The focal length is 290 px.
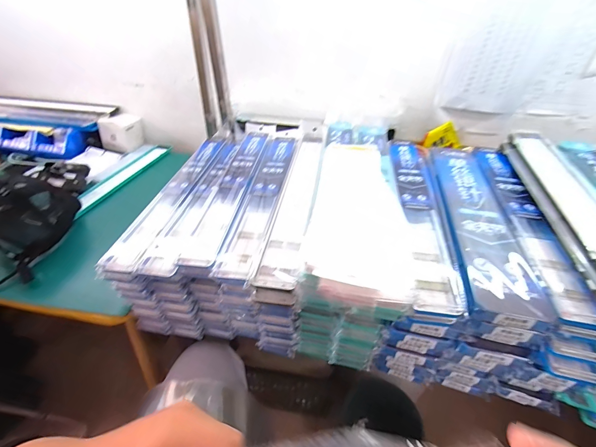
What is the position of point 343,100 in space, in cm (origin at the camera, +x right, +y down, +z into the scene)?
(14.2, -38.2, 89.6)

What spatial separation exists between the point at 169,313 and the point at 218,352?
14.9cm

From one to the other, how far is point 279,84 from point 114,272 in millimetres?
684

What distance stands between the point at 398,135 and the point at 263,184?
19.92 inches

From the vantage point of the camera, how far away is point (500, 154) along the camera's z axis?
0.608 m

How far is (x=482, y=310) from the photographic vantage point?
0.338 meters

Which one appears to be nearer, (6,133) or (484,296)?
(484,296)

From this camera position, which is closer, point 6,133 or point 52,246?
point 52,246

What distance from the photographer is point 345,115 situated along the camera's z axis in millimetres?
912

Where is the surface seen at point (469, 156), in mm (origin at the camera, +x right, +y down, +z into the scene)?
(370, -144, 620)

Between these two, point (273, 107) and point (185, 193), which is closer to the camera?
point (185, 193)

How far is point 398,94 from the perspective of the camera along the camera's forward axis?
832 millimetres

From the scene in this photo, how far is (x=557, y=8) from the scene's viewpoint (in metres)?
0.639

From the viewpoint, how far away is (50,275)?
0.621 m

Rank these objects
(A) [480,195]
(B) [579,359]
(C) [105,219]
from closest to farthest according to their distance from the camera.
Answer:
(B) [579,359] < (A) [480,195] < (C) [105,219]

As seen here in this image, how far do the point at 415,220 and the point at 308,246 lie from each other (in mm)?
185

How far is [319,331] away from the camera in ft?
1.469

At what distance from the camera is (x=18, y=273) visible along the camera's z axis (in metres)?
0.564

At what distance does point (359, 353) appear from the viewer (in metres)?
0.436

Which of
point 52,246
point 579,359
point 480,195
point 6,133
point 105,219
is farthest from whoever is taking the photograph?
point 6,133

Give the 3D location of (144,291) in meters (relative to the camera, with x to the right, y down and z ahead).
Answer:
(-0.249, 0.110, 0.465)

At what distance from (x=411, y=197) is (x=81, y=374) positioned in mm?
1446

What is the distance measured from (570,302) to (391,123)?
574 mm
